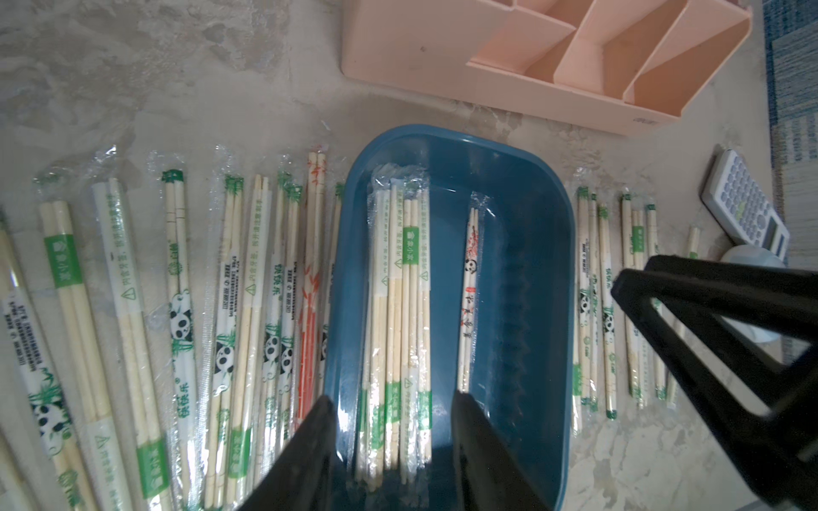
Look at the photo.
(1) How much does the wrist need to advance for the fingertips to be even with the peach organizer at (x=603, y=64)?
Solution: 23.9 cm
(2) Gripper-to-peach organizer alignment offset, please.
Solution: 18.7 cm to the right / 11.1 cm up
